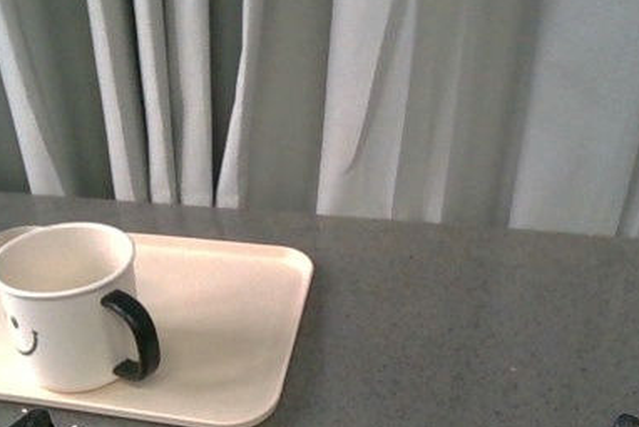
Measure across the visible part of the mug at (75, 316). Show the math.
Physical span ≈ 12.1 cm
Opposite edges: (52, 227), (95, 387)
Span in pixels = √((95 − 52)² + (387 − 227)²) = 166 px
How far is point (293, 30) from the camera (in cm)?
61.1
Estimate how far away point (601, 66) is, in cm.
54.4
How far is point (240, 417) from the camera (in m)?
0.44
